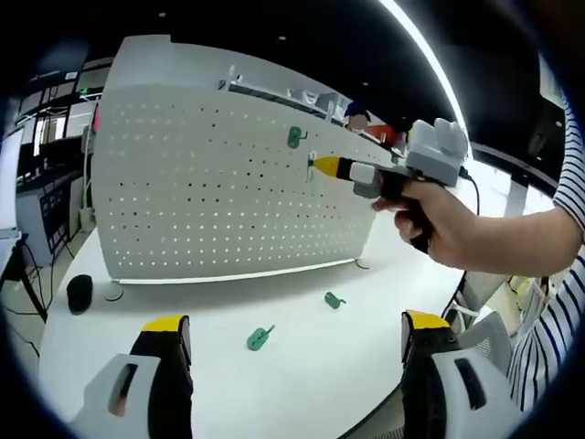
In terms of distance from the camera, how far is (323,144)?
388 millimetres

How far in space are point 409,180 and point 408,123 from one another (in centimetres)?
484.2

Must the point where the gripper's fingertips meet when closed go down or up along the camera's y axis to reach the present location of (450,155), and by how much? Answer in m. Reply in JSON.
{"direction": "up", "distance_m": 0.124}

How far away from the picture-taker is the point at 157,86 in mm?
187

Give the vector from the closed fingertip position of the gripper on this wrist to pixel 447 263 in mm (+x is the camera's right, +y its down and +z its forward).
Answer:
(173, -7, 40)

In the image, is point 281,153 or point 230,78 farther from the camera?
point 230,78

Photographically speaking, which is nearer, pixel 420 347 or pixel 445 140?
pixel 420 347

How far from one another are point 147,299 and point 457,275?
112.6 centimetres

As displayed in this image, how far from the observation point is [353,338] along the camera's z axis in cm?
31.0

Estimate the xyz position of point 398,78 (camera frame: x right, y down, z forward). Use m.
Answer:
(1.684, -2.373, 2.106)

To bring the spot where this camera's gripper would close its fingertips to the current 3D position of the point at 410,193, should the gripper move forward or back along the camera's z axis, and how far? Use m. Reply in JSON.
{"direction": "forward", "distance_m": 0.051}

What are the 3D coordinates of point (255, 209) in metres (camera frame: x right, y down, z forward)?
(-0.076, -0.030, 0.372)

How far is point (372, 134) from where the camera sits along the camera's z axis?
368.8cm

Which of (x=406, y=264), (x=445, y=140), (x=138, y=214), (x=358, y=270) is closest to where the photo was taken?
(x=445, y=140)

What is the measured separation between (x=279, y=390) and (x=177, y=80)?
2.979m

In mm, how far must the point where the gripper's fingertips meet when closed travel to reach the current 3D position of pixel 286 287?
315

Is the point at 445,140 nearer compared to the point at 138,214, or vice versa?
the point at 445,140

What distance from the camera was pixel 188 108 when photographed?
0.234 metres

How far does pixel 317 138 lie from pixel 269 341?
0.395 meters

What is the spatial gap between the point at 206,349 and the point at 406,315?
0.904 ft

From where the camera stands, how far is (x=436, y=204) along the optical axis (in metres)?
0.154

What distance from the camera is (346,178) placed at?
0.714 feet

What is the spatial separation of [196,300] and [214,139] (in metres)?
0.293

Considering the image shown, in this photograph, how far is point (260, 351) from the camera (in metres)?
0.254

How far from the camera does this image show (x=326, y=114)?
8.167 ft

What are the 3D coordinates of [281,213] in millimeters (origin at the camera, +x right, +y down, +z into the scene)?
(-27, -25, 406)

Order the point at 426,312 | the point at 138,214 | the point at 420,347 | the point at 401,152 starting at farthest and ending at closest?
the point at 401,152, the point at 426,312, the point at 138,214, the point at 420,347
